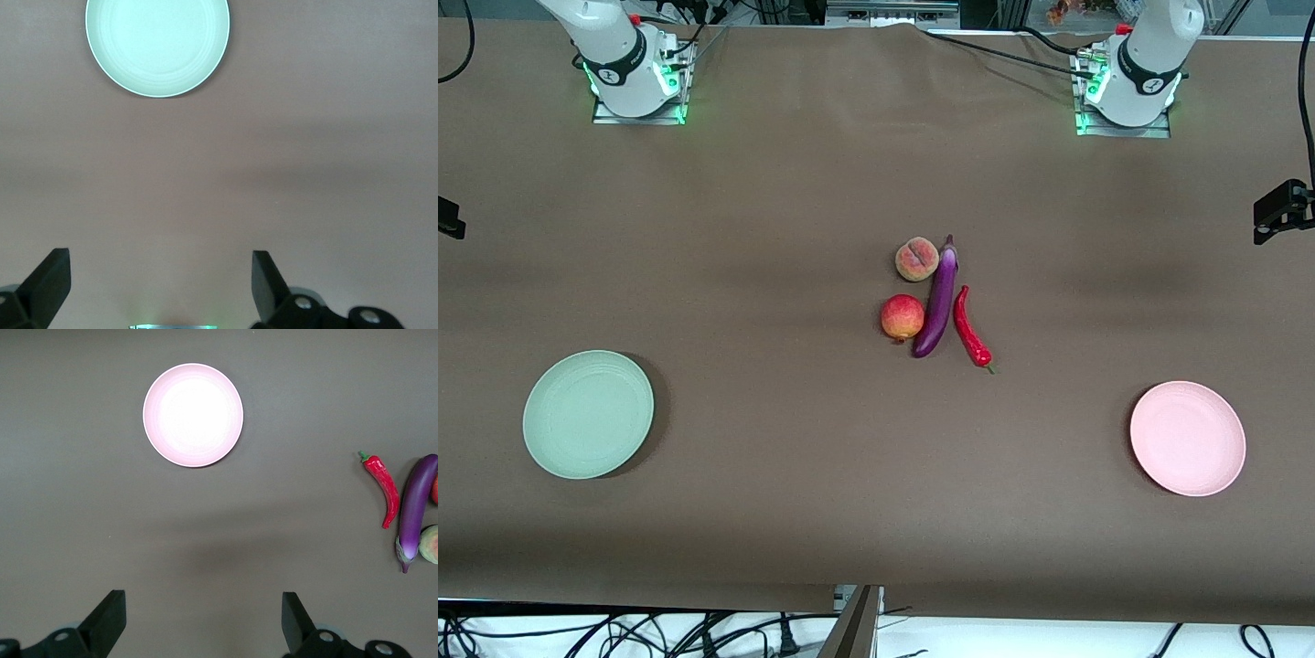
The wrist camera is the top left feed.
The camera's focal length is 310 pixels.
Fingertips: closer than 90 cm to the mint plate located at <157, 22>? True or false?
true

